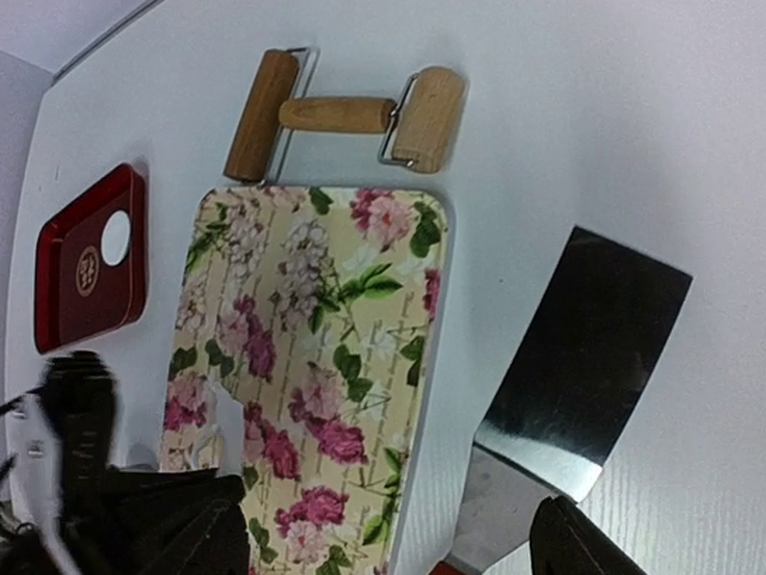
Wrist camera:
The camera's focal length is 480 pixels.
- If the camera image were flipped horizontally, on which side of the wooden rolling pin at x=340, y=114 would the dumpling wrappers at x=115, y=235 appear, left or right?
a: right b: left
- a: right
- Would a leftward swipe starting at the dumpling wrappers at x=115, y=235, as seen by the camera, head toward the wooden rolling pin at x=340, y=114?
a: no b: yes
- a: no
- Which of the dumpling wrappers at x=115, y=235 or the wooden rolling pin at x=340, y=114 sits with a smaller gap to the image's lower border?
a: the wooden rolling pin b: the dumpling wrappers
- b: the dumpling wrappers
